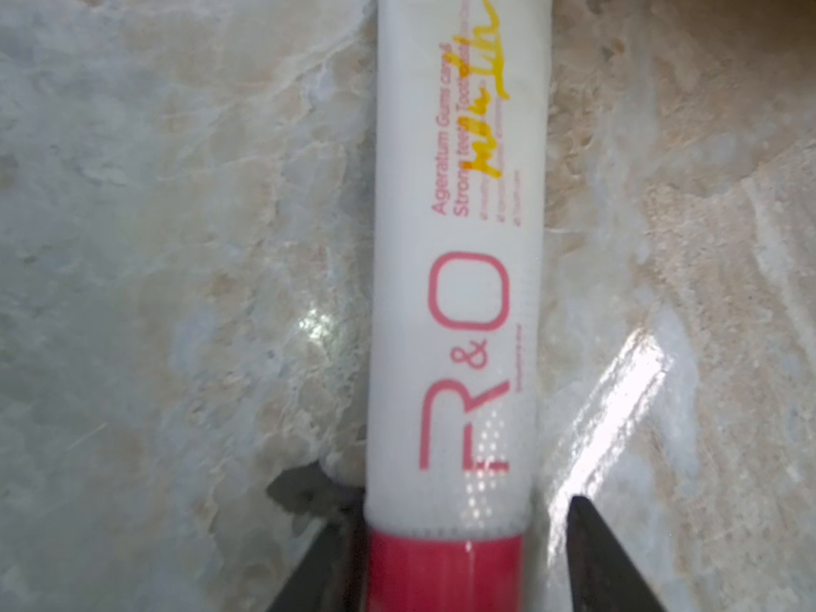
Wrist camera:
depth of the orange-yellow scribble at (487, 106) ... 102 mm.
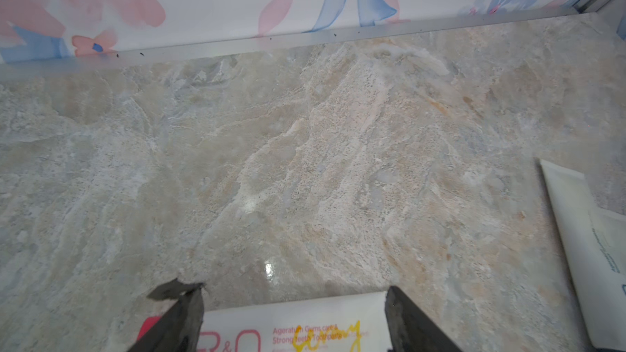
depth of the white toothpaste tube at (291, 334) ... 146 mm.
